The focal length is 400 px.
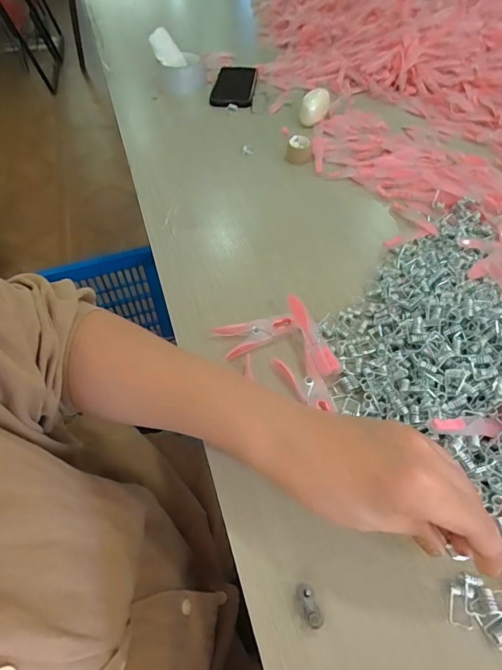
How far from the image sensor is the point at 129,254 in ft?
2.929

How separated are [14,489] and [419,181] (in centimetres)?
53.9

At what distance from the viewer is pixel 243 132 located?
586 millimetres

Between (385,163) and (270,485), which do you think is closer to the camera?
(270,485)

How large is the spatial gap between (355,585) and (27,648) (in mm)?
182

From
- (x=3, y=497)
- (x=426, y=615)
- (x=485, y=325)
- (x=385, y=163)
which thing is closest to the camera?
(x=3, y=497)

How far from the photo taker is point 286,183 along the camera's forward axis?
0.547 metres

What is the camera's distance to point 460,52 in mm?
706

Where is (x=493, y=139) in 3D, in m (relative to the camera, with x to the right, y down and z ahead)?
(0.368, -0.296, 0.603)

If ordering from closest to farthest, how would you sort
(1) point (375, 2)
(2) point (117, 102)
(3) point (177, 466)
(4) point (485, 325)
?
(4) point (485, 325) < (3) point (177, 466) < (2) point (117, 102) < (1) point (375, 2)

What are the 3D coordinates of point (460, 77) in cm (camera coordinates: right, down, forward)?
(35.5, -43.5, 67.3)

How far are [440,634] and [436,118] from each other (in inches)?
27.21

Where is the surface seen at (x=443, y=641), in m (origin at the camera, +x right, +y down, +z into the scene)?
(0.114, 0.181, 0.235)

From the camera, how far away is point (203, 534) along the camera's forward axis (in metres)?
0.411

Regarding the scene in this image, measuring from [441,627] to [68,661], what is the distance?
20.8cm

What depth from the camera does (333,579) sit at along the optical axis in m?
0.253

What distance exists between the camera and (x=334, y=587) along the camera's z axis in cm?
25.1

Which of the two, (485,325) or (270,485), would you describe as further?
(485,325)

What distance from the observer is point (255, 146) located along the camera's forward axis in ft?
1.872

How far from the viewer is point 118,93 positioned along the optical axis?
26.09 inches

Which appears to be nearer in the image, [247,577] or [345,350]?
[247,577]

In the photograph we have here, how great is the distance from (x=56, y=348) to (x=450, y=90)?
0.744 meters

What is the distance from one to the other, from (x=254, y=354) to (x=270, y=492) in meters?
0.122
